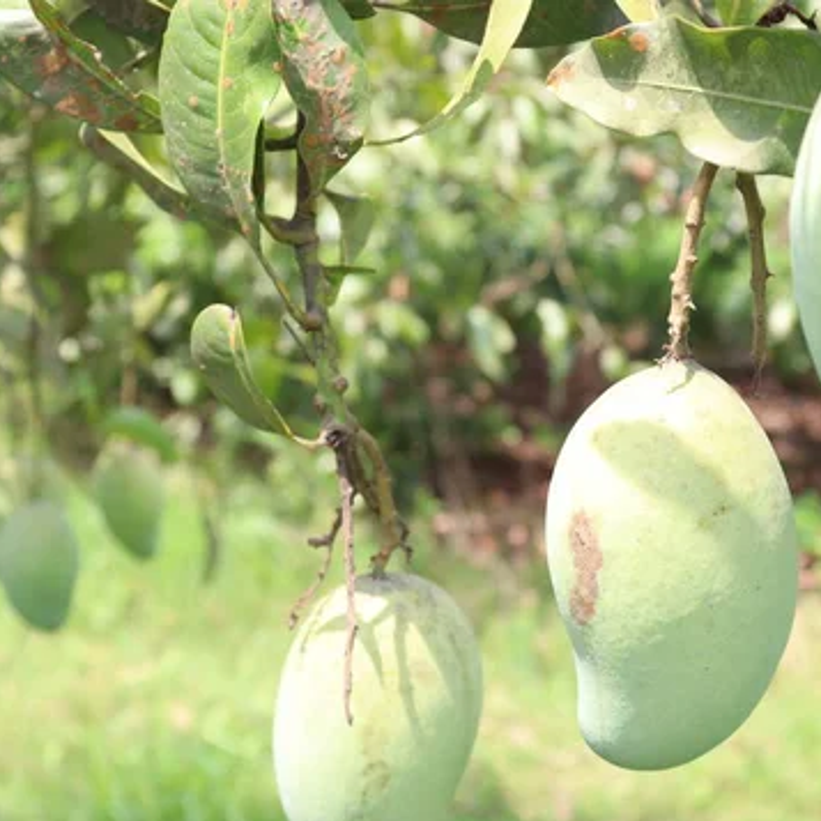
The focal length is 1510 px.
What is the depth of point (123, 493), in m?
1.32
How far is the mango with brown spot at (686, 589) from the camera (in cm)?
46.6
